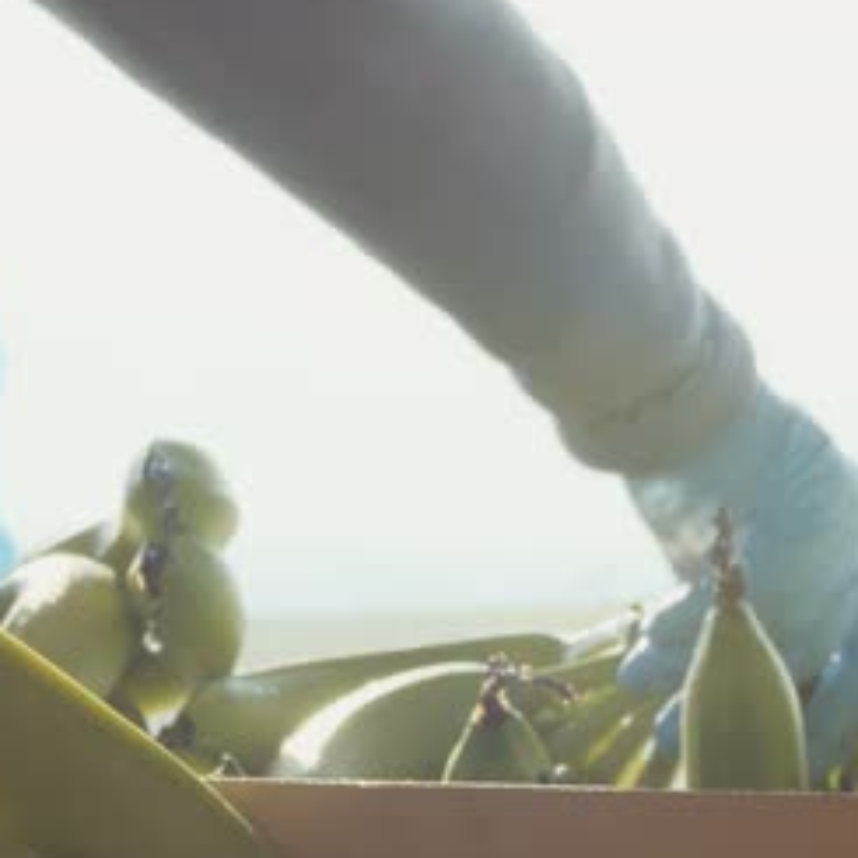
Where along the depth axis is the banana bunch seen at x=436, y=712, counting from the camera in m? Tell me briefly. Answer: Roughly 1.34 meters from the viewpoint.
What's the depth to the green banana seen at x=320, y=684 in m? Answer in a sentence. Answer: The depth is 1.44 meters.
